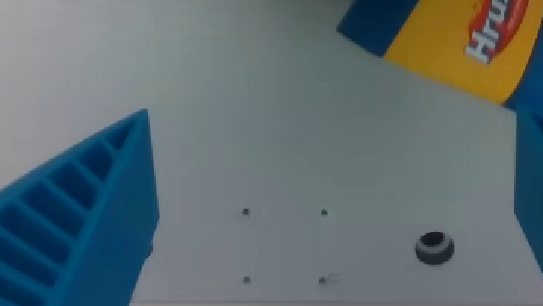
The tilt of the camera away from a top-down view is 27 degrees.
